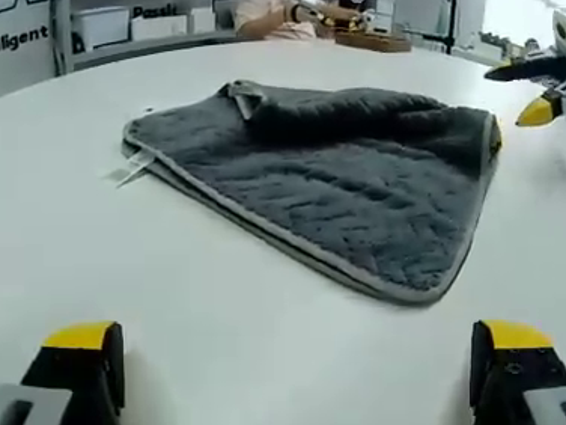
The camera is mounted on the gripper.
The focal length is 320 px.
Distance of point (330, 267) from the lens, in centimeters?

The camera is 17.5 cm from point (330, 267).

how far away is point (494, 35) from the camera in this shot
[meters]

Around 2.728 m.

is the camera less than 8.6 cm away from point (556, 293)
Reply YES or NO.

NO

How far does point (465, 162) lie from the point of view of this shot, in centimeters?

Estimated at 26.0 cm.

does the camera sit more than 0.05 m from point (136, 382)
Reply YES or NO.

YES

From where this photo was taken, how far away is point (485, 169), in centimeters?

Depth: 25.3 cm.

